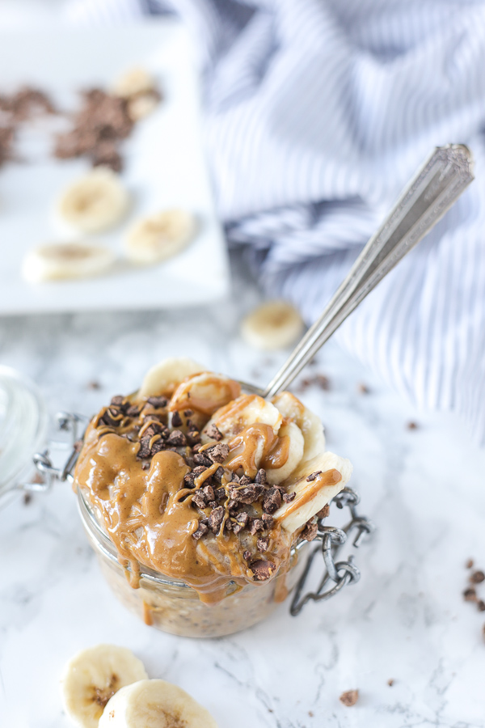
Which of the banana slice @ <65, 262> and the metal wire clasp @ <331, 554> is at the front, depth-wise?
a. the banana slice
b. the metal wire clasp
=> b
